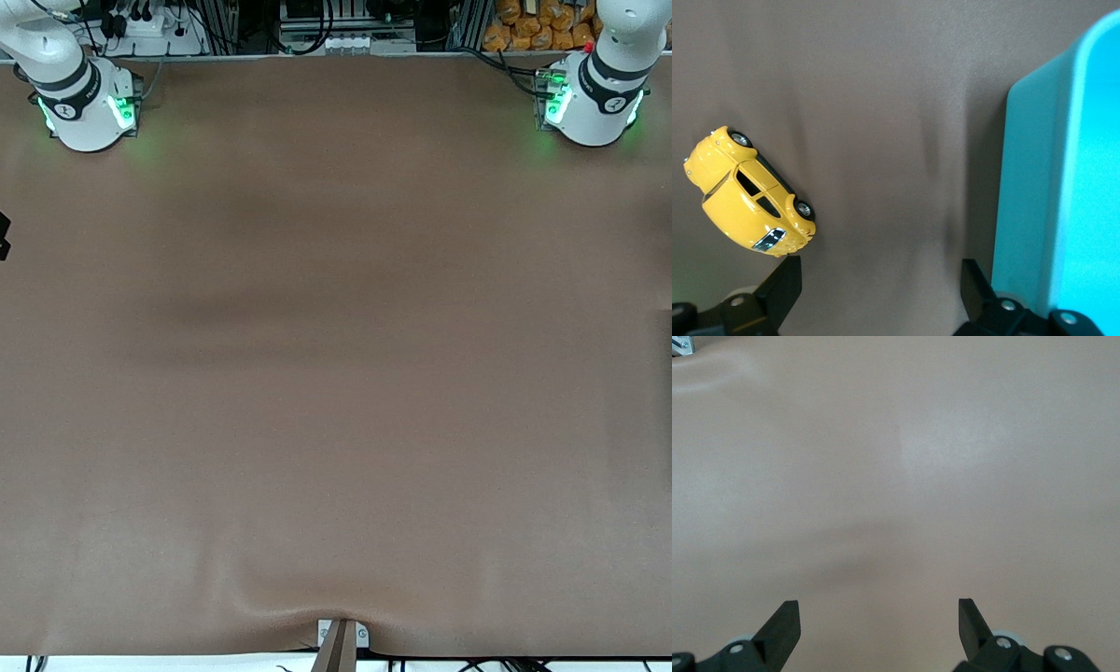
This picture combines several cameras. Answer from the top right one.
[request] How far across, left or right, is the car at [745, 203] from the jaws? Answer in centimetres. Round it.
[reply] Left by 9 cm.
